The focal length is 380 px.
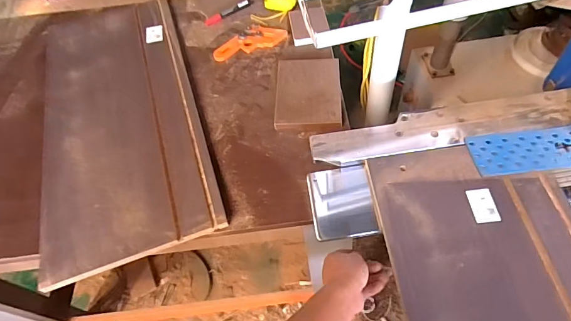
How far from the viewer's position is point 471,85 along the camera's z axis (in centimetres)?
121.5

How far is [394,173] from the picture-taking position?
0.672 m

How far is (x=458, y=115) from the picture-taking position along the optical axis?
73.0 centimetres

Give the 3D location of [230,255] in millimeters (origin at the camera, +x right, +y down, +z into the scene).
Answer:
(-216, 378, 1529)

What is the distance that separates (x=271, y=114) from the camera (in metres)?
0.827

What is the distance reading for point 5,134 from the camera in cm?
90.3

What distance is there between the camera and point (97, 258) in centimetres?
65.7

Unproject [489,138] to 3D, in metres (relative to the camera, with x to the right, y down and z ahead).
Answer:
(0.357, -0.039, 0.639)

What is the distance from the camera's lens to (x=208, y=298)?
146.5 cm

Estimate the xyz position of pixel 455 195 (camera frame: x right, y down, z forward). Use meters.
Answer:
(0.295, 0.061, 0.638)

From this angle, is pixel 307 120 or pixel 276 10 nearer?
pixel 307 120

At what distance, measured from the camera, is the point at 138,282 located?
59.35 inches

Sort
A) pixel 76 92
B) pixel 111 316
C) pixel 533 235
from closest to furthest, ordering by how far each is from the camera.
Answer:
1. pixel 533 235
2. pixel 76 92
3. pixel 111 316

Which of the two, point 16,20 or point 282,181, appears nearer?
point 282,181

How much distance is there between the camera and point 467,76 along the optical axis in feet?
4.088

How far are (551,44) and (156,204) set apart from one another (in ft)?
4.248

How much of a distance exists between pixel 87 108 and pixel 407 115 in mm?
695

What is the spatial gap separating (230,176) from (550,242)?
1.840 ft

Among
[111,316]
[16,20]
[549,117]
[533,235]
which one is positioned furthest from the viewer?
[111,316]

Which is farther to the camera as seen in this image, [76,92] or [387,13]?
[76,92]

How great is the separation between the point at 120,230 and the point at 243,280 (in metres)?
0.887

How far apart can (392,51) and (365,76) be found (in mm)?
99

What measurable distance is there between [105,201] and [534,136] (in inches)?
30.68
